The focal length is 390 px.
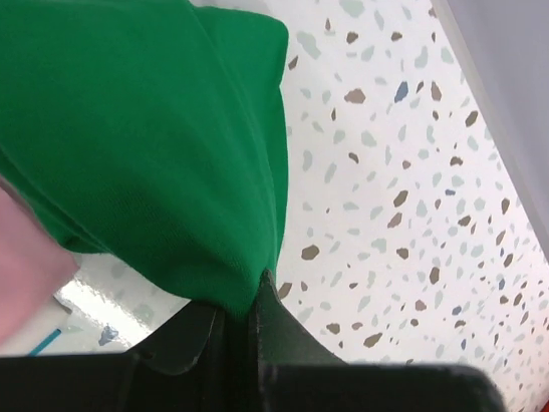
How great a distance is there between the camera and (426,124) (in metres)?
0.390

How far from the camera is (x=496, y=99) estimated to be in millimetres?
420

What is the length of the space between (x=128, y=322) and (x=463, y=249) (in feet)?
1.213

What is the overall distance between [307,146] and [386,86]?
0.097m

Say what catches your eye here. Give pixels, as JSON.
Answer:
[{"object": "green t-shirt", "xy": [138, 115]}]

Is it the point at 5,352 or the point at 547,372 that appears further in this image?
the point at 547,372

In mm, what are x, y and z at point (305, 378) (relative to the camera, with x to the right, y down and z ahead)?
(3, 14, 32)

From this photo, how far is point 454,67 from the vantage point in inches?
15.34

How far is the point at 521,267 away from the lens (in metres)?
0.517

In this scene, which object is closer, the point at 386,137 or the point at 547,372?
the point at 386,137

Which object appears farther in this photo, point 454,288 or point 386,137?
point 454,288

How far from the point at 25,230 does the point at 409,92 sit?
333mm

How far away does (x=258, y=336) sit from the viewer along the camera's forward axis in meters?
0.081

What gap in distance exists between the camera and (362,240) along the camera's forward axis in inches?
15.19

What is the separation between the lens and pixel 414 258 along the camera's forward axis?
42.3 centimetres

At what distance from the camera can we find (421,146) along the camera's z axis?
0.393 metres

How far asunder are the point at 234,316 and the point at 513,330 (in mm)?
579

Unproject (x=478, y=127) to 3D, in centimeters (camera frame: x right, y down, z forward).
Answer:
(21.9, -8.4, 42.4)
